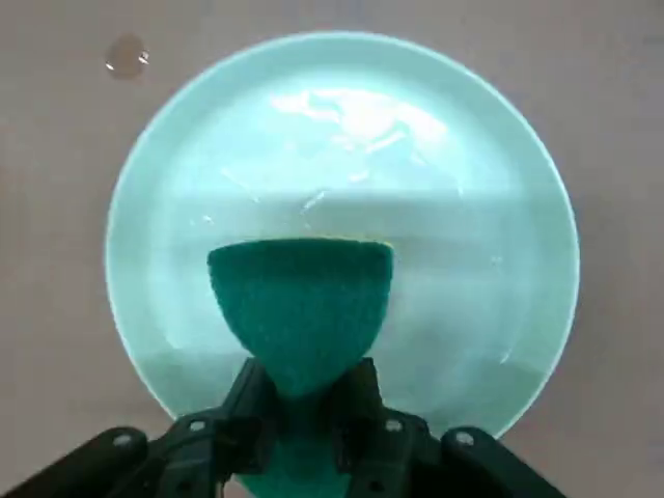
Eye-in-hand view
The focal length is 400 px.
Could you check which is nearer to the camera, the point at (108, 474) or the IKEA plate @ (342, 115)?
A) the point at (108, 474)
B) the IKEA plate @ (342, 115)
A)
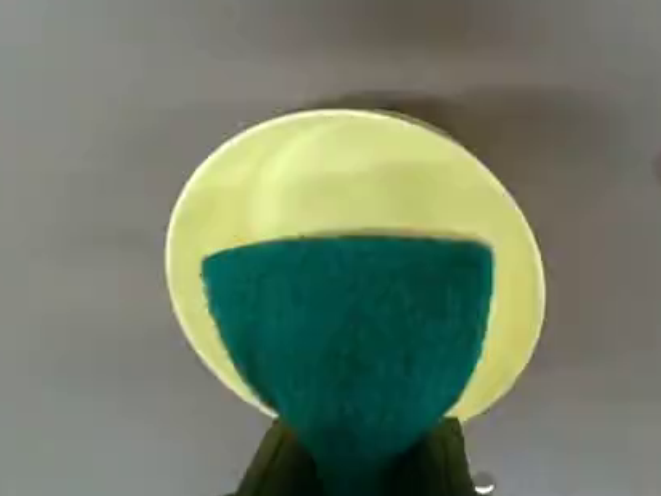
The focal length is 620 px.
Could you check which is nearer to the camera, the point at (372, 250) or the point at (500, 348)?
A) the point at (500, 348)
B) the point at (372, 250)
B)
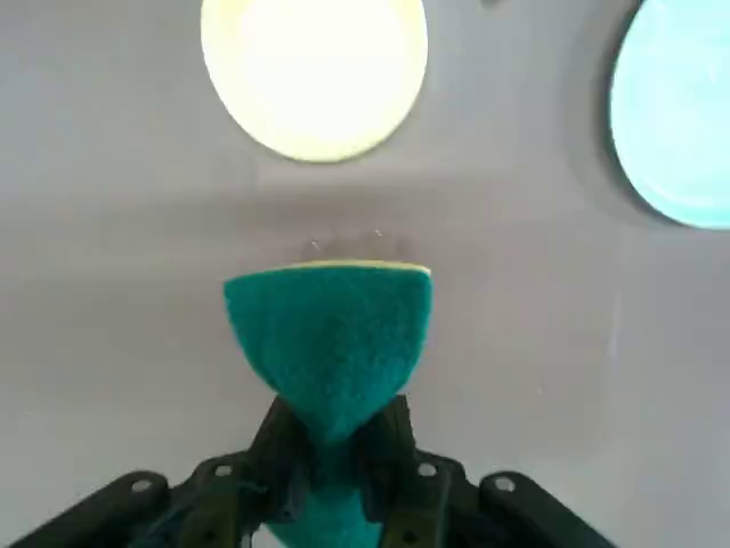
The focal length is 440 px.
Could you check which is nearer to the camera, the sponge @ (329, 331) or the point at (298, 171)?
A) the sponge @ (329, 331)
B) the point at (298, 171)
A)
